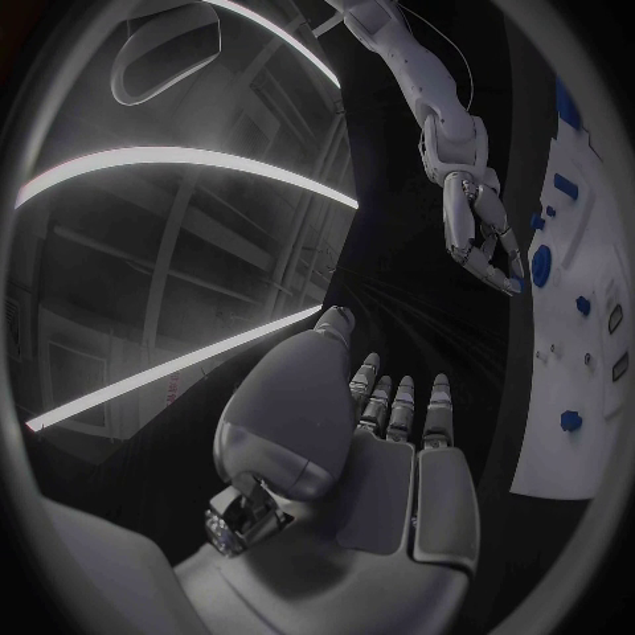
Q1. the depth at point (468, 332)? Roughly is fine. Answer in a sentence.
A1. It's 805 mm away.

Q2. How much distance lies between point (442, 339) and point (470, 364), point to point? Roughly is fine. Tell me briefly.
A2. Just about 196 mm.

Q3. Which is nearer to the camera, would you say: point (220, 233) or point (200, 156)? Answer in a sentence.
A3. It looks like point (200, 156) is nearer.

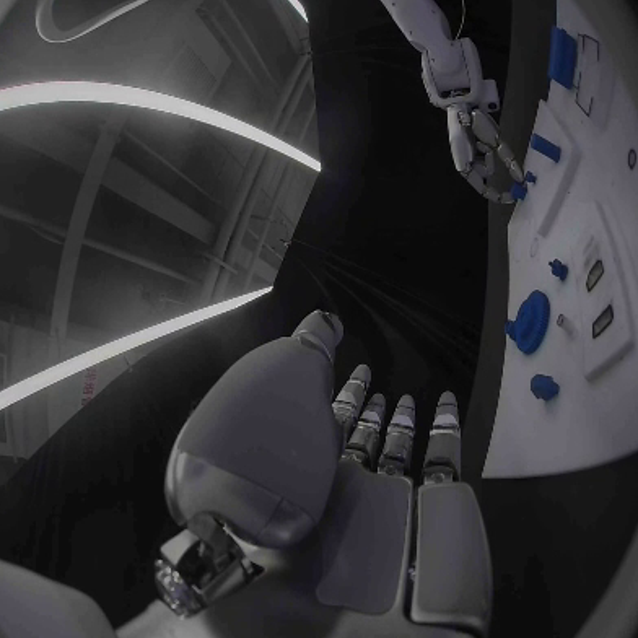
Q4. the depth at point (137, 157)? Roughly is fine. Answer in a sentence.
A4. It's 1474 mm away.

Q5. How much distance lies between point (114, 220) and point (135, 147), point to point? Roughly is fine. Tell me briefly.
A5. Just about 603 mm.

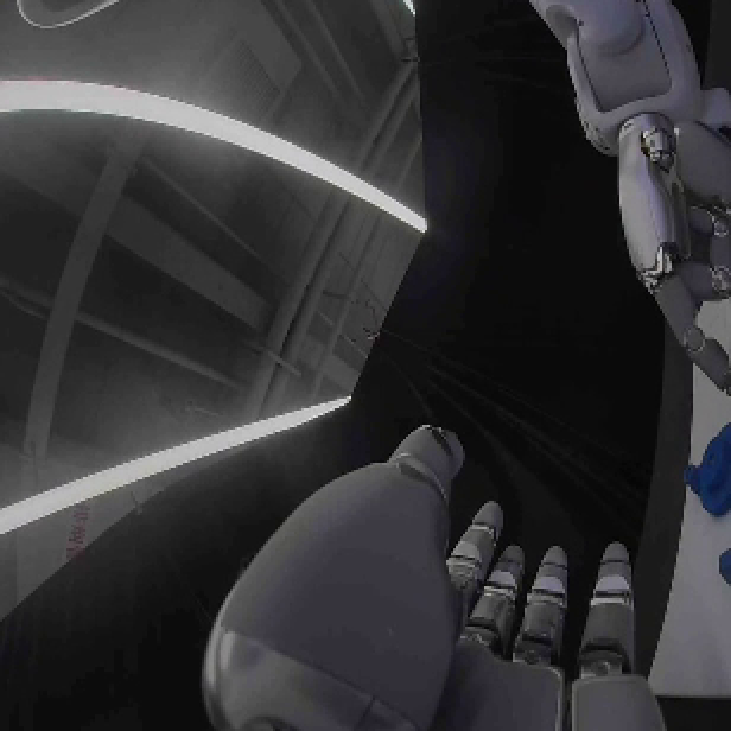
Q6. the depth at point (200, 267)? Roughly is fine. Answer in a sentence.
A6. It's 2143 mm away.

Q7. How much distance lies between point (131, 191) and point (200, 267), point to point? Roughly is fine. Tell me briefly.
A7. Just about 646 mm.

